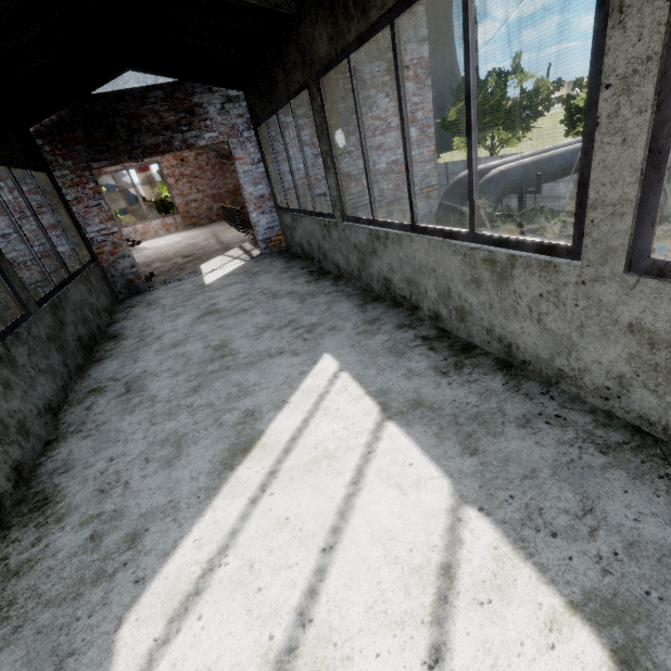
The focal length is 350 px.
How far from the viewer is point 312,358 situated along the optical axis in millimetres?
3146

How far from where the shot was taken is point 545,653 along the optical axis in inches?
44.9

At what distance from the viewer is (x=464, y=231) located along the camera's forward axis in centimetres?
249

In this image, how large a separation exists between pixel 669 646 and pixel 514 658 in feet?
1.55

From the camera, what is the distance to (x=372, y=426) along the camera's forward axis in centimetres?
223

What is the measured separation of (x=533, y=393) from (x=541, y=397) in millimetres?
54

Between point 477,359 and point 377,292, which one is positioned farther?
point 377,292

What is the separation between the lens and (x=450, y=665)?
1.16m

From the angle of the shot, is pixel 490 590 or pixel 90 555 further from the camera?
pixel 90 555

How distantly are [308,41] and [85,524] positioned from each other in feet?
14.7

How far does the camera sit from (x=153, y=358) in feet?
12.8

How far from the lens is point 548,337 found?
6.97 feet

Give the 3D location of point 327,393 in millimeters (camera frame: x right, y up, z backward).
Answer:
(-60, -439, -2637)

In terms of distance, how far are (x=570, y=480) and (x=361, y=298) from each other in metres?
2.90

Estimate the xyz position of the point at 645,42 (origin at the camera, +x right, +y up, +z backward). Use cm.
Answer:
(113, 107, -127)

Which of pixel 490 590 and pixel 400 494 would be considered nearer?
pixel 490 590

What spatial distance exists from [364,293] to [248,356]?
1.65m

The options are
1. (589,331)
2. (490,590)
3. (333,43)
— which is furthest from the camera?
(333,43)

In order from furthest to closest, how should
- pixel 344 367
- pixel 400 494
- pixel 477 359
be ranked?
pixel 344 367 > pixel 477 359 > pixel 400 494

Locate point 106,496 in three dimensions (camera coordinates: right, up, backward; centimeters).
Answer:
(-143, -101, -217)

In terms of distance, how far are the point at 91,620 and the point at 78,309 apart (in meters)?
4.14

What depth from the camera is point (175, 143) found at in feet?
20.2

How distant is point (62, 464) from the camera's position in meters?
2.56
